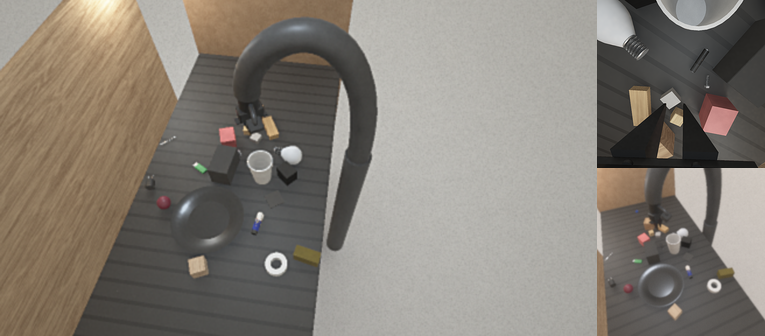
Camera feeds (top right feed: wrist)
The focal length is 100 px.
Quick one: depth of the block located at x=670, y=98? around 19.8cm
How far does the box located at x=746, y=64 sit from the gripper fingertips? around 9.7cm
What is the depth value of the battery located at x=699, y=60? around 17.9cm
